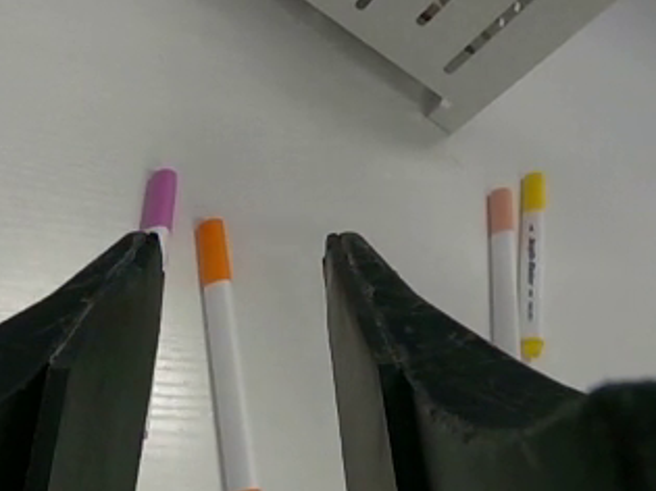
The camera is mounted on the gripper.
the spot at (377,483) depth	3.3 in
less depth (the spot at (530,265) vs the spot at (80,308))	the spot at (80,308)
the spot at (61,467) distance from viewpoint	3.2 in
depth reading for the spot at (292,61)	17.5 in
the spot at (61,467) → the spot at (377,483) length	1.2 in
